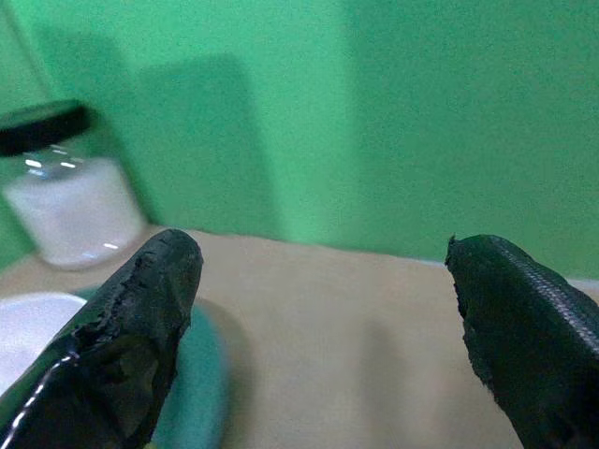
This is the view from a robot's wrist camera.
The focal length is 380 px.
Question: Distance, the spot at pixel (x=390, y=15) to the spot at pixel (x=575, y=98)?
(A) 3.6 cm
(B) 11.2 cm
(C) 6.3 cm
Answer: B

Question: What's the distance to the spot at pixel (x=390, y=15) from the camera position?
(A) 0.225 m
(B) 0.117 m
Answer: A

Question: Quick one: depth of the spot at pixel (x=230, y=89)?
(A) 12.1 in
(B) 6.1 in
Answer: A

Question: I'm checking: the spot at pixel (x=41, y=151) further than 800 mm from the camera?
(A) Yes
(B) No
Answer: B

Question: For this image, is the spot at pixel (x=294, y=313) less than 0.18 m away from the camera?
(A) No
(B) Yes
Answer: A

